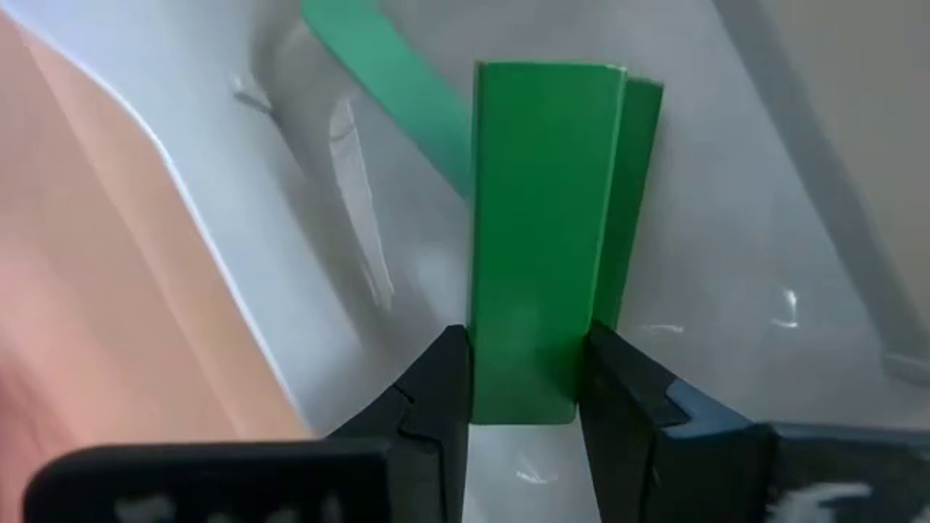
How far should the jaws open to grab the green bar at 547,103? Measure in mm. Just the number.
23
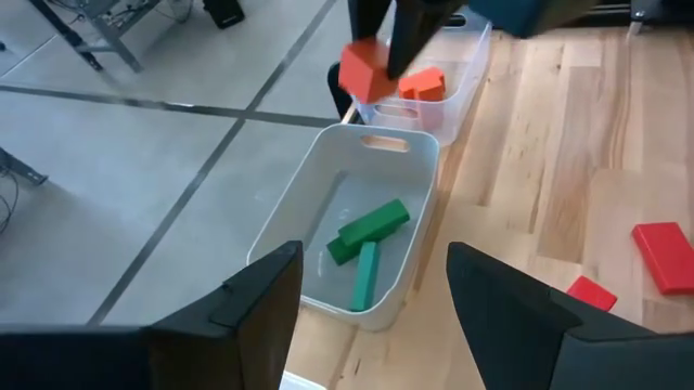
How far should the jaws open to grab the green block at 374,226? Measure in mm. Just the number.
30
